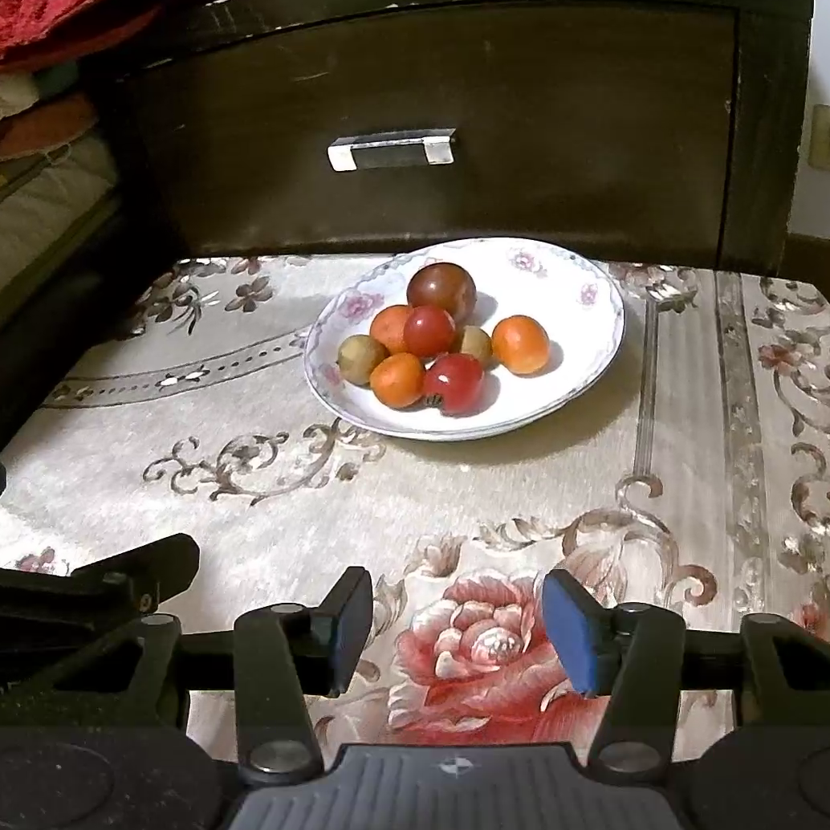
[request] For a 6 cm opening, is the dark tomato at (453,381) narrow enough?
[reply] yes
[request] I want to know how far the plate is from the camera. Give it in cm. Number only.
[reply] 35.1
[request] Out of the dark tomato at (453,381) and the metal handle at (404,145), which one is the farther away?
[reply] metal handle
